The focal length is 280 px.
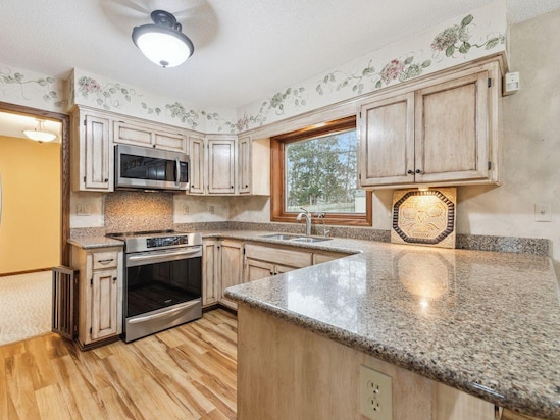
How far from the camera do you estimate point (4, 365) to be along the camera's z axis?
1.95 meters

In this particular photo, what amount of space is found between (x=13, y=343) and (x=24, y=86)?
2.26 metres

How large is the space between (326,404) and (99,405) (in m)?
1.63

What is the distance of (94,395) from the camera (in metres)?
1.69

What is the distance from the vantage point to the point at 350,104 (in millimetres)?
2361

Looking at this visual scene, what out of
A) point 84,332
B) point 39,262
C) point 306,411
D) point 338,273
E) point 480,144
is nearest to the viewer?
point 306,411

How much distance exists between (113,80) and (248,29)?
61.1 inches

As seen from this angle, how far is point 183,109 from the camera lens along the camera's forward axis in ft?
10.3

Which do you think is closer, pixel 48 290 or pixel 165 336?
pixel 165 336

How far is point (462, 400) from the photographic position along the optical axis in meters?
0.65

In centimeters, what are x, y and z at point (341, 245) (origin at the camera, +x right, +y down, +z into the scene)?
(48, 28, 223)

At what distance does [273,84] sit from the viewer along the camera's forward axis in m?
2.77

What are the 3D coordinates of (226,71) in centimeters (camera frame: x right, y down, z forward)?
(-49, -125, 247)

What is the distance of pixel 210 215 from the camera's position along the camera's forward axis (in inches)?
145

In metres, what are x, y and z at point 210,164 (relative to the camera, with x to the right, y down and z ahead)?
(-0.86, -0.55, 3.33)

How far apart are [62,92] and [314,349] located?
10.4 ft

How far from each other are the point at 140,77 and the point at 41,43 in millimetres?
742

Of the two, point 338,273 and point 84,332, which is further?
point 84,332

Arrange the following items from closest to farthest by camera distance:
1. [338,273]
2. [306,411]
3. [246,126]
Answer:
1. [306,411]
2. [338,273]
3. [246,126]

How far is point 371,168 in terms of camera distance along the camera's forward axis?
217 centimetres

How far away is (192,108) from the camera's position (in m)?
3.23

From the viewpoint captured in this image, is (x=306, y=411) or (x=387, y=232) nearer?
(x=306, y=411)

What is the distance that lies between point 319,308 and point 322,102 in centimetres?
217
